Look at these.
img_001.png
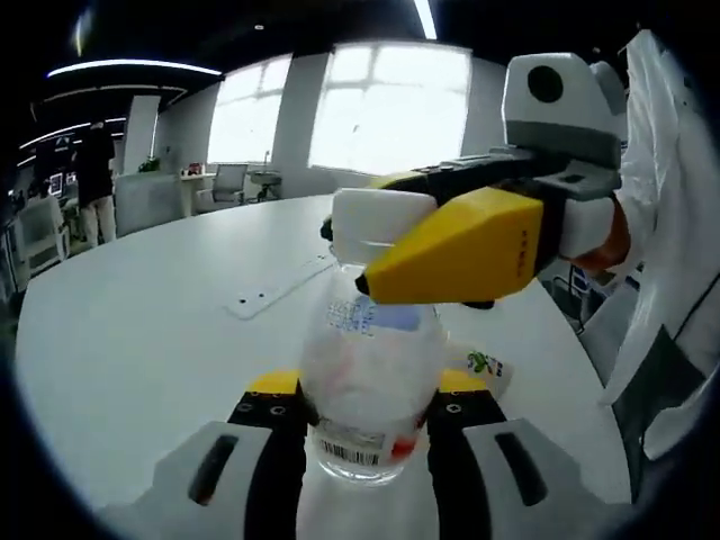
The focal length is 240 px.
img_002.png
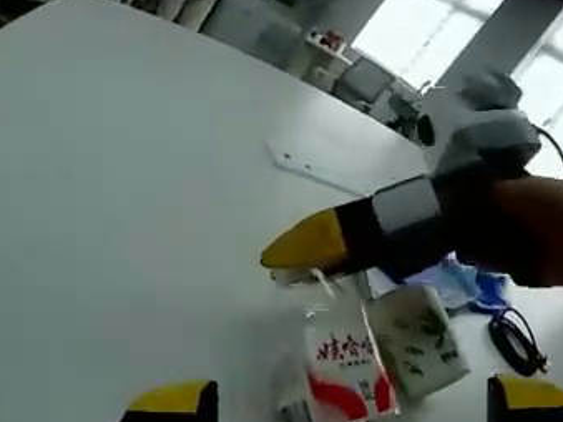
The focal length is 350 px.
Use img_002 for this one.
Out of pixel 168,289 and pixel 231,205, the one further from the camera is pixel 231,205.
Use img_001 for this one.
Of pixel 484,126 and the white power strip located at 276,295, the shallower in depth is the white power strip located at 276,295.
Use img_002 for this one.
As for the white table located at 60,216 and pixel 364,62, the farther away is pixel 364,62.
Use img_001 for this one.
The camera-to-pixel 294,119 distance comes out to 2.54 m.
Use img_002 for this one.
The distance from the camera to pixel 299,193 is 0.42 m.
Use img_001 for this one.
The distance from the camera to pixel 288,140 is 2.66 m.
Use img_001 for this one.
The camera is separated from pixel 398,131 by 2.26 m.
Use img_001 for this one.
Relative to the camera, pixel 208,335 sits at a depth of 0.23 m.
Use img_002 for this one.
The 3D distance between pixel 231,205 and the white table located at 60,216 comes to 0.16 m.
